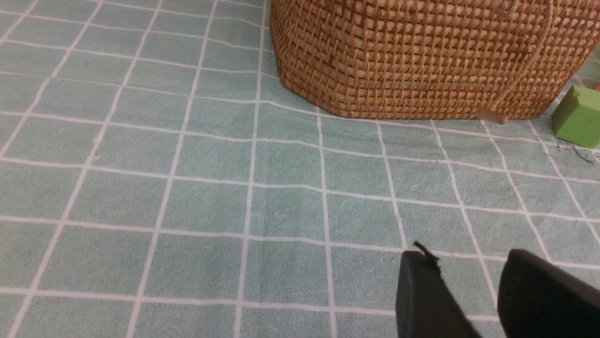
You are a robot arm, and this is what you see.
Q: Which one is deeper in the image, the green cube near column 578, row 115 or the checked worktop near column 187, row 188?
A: green cube
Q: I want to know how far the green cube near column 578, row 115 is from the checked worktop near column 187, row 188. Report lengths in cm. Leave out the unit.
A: 31.8
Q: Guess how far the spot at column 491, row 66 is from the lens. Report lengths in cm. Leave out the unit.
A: 32.1
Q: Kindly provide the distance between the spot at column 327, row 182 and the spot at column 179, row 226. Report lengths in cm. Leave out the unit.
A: 9.9
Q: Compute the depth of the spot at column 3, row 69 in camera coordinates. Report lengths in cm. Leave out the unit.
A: 29.4
